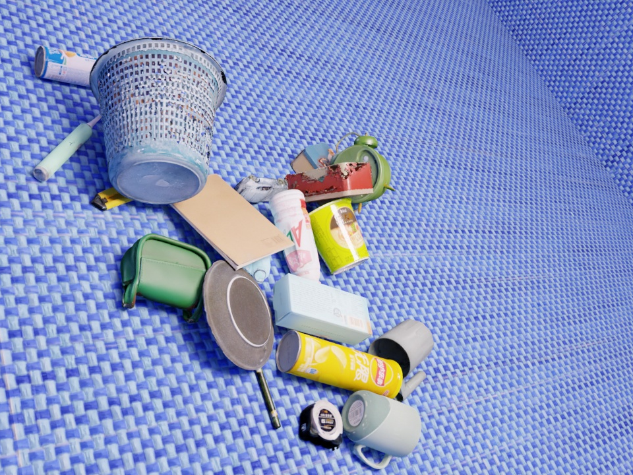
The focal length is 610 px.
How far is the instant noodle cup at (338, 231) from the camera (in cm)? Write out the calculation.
Opposite edges: (326, 203), (349, 269)
True size ≈ 13.6 cm
Size in the image = √((349 - 326)² + (269 - 203)²) = 70 px
Distance = focal length × true size / size in the image = 610 × 13.6 / 70 = 118.5 cm
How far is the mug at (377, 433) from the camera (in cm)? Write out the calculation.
Opposite edges: (343, 429), (421, 429)
True size ≈ 12.5 cm
Size in the image = 421 - 343 = 78 px
Distance = focal length × true size / size in the image = 610 × 12.5 / 78 = 97.8 cm
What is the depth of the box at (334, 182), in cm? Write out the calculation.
Opposite edges: (287, 187), (371, 176)
True size ≈ 16.5 cm
Size in the image = √((371 - 287)² + (187 - 176)²) = 85 px
Distance = focal length × true size / size in the image = 610 × 16.5 / 85 = 118.4 cm
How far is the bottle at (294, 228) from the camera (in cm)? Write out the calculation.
Opposite edges: (286, 189), (308, 279)
True size ≈ 16.9 cm
Size in the image = √((308 - 286)² + (279 - 189)²) = 93 px
Distance = focal length × true size / size in the image = 610 × 16.9 / 93 = 110.8 cm
